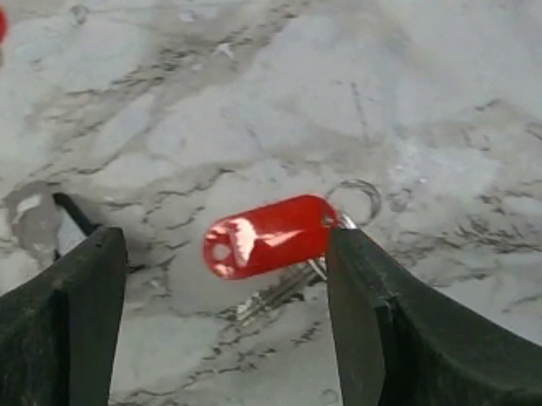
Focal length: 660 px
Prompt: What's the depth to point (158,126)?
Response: around 23.6 cm

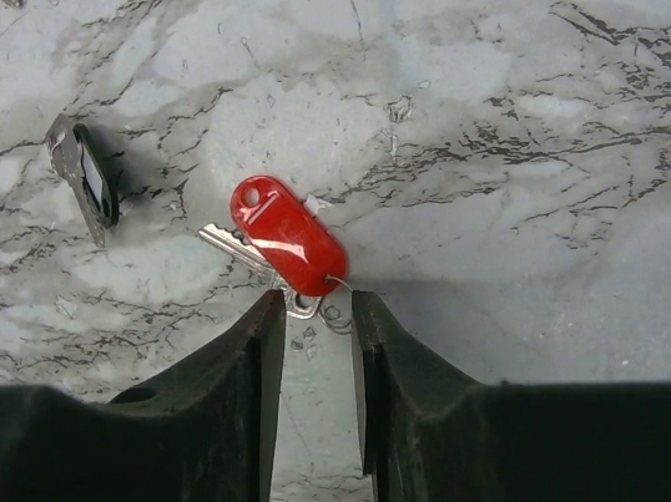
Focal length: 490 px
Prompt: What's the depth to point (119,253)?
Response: around 19.7 cm

